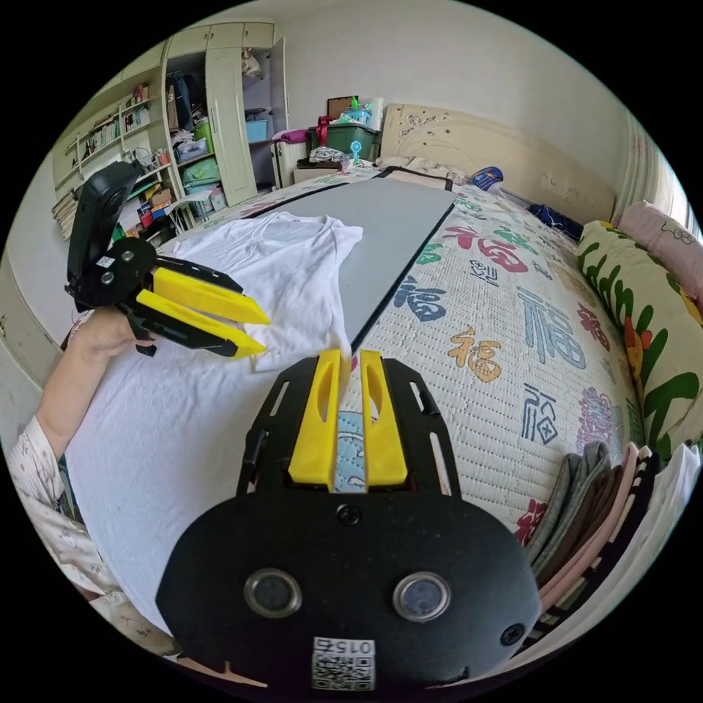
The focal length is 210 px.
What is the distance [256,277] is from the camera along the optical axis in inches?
14.80

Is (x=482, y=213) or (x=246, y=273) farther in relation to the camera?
(x=482, y=213)

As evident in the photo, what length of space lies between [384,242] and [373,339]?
0.314 meters

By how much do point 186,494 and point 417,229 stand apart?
77.0 cm

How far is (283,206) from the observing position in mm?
706

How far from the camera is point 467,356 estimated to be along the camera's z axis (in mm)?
283

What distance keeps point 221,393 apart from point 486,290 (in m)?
0.522

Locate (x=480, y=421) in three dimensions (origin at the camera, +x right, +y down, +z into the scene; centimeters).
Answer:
(16.9, 8.2, 22.9)

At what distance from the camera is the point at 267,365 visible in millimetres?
263

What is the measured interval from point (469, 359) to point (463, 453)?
0.457 feet

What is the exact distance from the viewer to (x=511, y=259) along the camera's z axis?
0.473 metres

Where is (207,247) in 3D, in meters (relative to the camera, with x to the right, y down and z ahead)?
(-0.445, -0.343, 0.498)

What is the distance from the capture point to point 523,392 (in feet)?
0.805

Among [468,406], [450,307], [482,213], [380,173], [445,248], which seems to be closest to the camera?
[468,406]

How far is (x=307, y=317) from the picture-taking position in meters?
0.304

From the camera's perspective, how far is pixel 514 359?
0.279 meters

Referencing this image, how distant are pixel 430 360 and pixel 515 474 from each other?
7.79 inches

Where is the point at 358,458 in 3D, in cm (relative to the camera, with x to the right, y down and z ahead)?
(0.9, 11.3, 21.8)

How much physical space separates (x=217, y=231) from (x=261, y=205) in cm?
44.4

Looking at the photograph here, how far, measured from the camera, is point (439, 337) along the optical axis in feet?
0.999

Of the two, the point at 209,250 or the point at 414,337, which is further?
the point at 209,250

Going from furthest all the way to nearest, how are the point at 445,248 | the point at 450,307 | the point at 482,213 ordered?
the point at 482,213
the point at 445,248
the point at 450,307

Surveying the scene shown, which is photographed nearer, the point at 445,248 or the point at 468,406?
the point at 468,406
